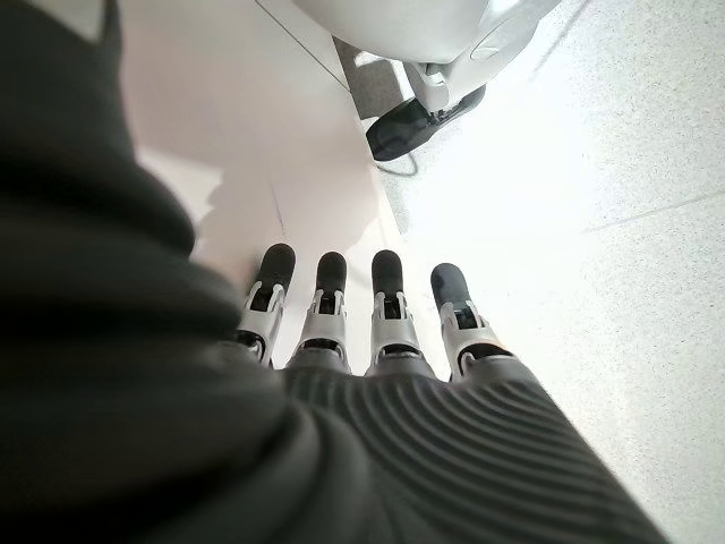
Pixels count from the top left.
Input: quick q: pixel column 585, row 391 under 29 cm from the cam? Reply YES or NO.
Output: NO.
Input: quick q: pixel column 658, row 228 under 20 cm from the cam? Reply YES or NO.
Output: NO.
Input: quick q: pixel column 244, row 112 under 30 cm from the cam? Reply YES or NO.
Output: YES.
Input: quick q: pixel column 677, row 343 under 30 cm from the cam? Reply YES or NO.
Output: NO.
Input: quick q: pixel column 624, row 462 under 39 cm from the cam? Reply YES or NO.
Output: NO.
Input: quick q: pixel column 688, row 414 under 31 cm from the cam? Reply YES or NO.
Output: NO.
